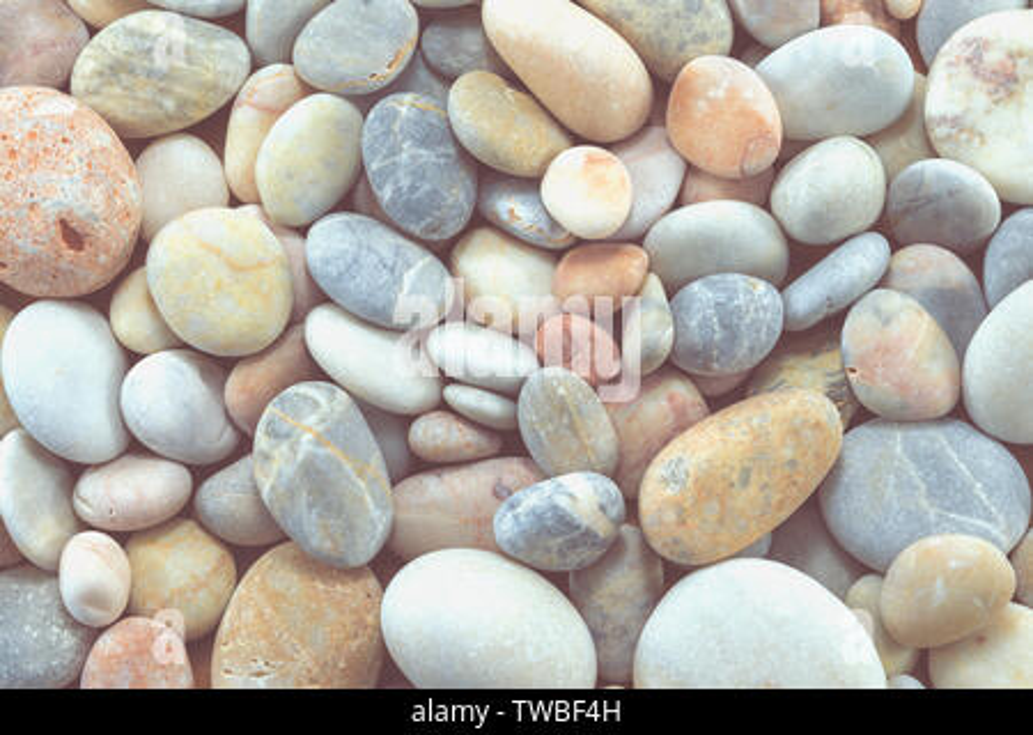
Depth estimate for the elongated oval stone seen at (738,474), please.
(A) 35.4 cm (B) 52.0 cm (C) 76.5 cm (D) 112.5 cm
(A)
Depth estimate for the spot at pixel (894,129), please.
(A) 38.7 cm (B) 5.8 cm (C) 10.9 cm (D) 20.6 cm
(A)
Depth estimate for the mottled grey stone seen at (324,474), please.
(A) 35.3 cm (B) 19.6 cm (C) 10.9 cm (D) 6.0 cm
(A)
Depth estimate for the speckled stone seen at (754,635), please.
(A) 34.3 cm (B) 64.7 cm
(A)
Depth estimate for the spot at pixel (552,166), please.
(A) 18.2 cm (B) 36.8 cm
(B)
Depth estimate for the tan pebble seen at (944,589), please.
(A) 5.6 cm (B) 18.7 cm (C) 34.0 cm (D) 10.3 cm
(C)
